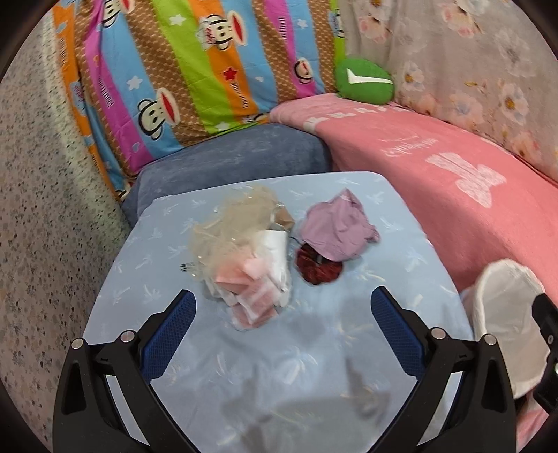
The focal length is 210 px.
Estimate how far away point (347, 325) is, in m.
0.25
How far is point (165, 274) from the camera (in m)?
0.34
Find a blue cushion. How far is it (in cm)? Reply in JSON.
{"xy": [236, 157], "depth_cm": 71.3}
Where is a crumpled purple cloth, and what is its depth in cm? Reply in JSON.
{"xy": [334, 227], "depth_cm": 28.2}
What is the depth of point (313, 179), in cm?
51.2
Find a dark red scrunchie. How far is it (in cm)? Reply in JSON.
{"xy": [319, 265], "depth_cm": 30.2}
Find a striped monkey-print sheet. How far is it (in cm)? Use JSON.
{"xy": [181, 70], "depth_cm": 61.5}
